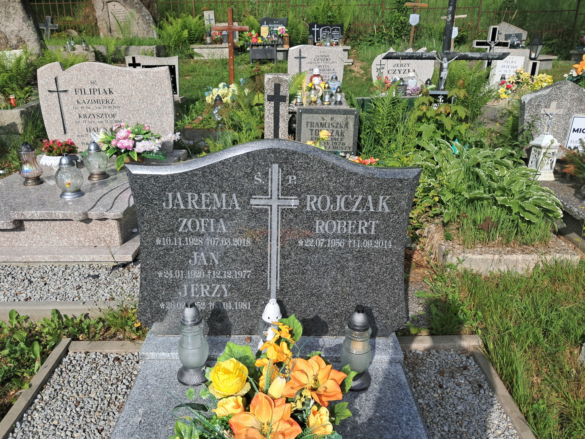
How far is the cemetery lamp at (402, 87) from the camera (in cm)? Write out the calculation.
Endpoints: (403, 78), (401, 96)
True size ≈ 22.8 cm
Size in the image = √((403 - 401)² + (96 - 78)²) = 18 px
Focal length ≈ 460 px
Depth = focal length × true size / size in the image = 460 × 22.8 / 18 = 582.7 cm
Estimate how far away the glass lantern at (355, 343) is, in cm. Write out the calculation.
Endpoints: (357, 304), (357, 391)
True size ≈ 28.0 cm
Size in the image = 391 - 304 = 87 px
Depth = focal length × true size / size in the image = 460 × 28.0 / 87 = 148.0 cm
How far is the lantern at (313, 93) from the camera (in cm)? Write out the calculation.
Endpoints: (314, 83), (310, 105)
True size ≈ 25.1 cm
Size in the image = √((314 - 310)² + (105 - 83)²) = 22 px
Depth = focal length × true size / size in the image = 460 × 25.1 / 22 = 524.8 cm
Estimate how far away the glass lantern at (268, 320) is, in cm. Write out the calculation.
Endpoints: (277, 303), (258, 347)
True size ≈ 19.5 cm
Size in the image = √((277 - 258)² + (347 - 303)²) = 48 px
Depth = focal length × true size / size in the image = 460 × 19.5 / 48 = 186.9 cm
